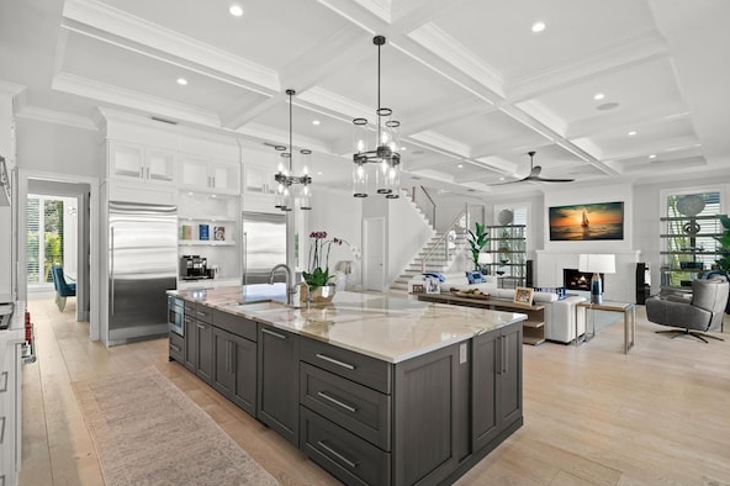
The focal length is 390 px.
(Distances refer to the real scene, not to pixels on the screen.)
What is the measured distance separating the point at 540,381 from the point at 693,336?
346 cm

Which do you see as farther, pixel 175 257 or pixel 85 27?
pixel 175 257

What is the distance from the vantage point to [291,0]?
10.0ft

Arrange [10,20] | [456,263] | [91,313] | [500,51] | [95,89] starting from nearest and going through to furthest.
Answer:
1. [10,20]
2. [500,51]
3. [95,89]
4. [91,313]
5. [456,263]

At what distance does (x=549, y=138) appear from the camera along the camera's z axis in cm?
609

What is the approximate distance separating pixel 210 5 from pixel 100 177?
136 inches

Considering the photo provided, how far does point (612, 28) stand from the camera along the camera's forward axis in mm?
3442

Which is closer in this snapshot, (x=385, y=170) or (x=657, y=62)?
(x=385, y=170)

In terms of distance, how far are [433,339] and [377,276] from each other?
8.88 m

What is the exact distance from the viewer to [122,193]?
17.0 ft

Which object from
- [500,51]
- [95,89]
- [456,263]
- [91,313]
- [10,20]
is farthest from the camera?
[456,263]

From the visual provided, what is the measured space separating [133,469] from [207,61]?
3.43 metres

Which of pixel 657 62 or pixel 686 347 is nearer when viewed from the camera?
pixel 657 62

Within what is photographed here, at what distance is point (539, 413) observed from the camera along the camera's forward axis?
3.05 meters

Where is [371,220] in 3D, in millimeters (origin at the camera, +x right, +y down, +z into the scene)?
(190, -641, 11169)

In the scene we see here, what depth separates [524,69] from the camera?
4.22 m

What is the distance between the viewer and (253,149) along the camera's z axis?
255 inches

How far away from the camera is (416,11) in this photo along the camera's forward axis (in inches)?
115

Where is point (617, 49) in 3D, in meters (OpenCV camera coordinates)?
(2.34, -1.79, 3.70)

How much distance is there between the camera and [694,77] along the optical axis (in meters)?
3.84

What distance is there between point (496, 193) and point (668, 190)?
399 centimetres

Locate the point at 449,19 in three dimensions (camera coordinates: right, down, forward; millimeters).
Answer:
(700, -1855, 3300)

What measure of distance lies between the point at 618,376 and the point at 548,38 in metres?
3.32
